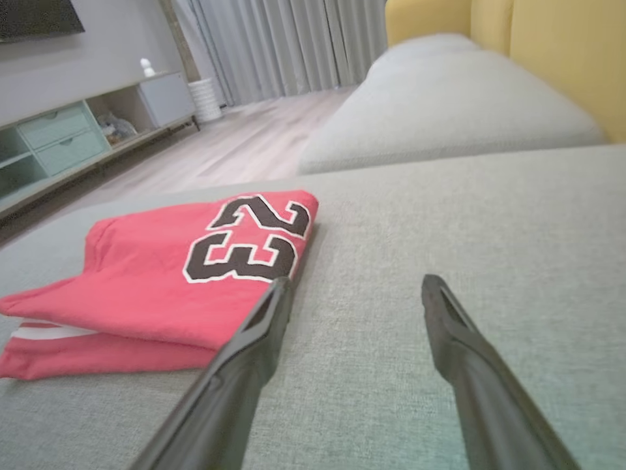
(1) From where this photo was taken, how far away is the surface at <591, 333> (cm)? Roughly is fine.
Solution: 14 centimetres
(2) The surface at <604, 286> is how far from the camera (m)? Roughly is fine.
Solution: 0.16 metres
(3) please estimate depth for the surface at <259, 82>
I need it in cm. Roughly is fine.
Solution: 373 centimetres
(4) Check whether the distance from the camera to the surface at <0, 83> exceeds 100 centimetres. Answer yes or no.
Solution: Yes
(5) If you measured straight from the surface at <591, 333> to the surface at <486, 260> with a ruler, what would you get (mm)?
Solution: 71 millimetres
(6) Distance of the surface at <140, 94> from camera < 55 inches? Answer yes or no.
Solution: No
